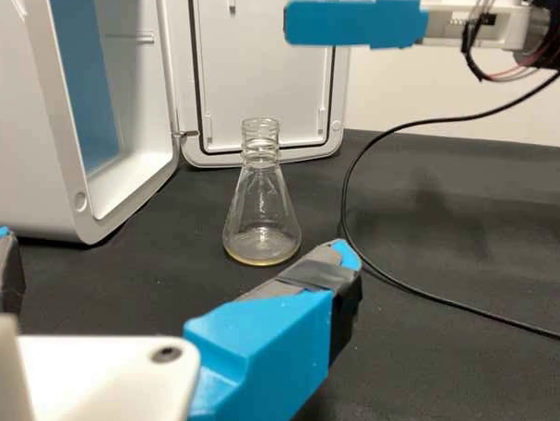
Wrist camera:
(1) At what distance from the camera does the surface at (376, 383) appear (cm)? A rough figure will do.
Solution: 28 centimetres.
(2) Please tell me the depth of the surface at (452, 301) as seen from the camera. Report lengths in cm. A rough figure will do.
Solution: 35 centimetres.
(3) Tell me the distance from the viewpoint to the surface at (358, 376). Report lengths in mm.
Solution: 281 millimetres.
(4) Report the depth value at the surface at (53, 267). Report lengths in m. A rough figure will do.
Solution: 0.39 metres.
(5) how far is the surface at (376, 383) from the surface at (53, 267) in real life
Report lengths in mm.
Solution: 305 millimetres.
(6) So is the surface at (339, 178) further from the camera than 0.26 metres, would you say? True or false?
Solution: True.
